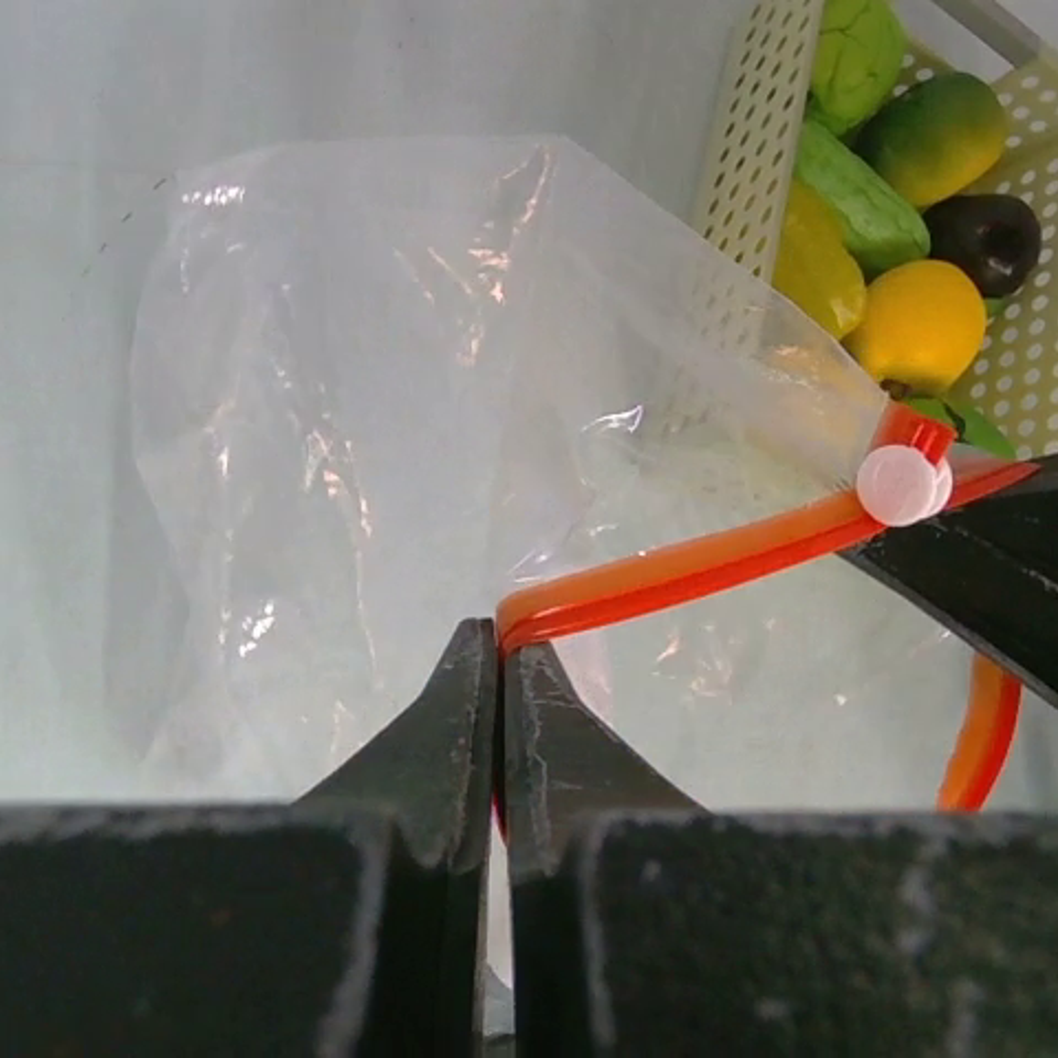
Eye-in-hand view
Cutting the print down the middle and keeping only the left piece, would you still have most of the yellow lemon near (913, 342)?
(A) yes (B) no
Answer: (B) no
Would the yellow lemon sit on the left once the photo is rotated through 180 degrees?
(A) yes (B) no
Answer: (A) yes
